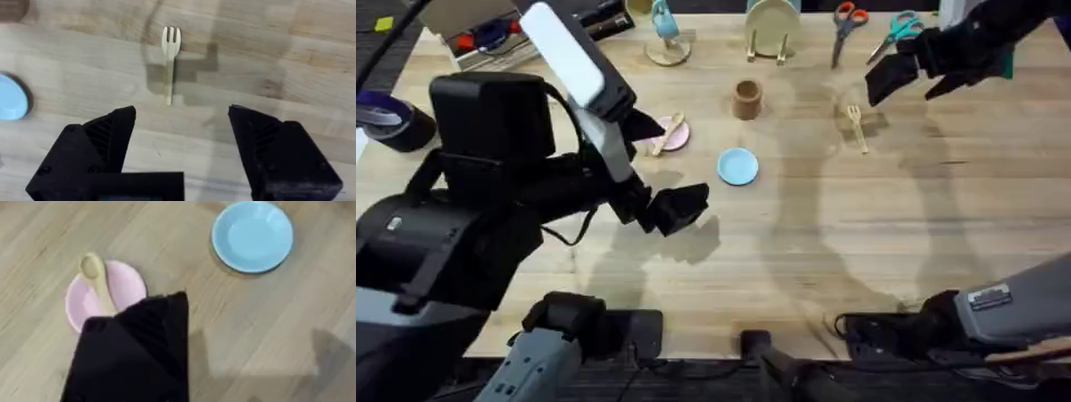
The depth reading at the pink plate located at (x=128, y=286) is 15 inches.
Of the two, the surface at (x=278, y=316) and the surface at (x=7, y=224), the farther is the surface at (x=7, y=224).
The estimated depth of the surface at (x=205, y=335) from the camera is 14 inches.
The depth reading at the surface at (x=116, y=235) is 16 inches.
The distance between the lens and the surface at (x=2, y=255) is 16 inches.
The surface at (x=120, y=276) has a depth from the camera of 15 inches.
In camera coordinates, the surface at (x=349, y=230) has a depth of 14 inches.
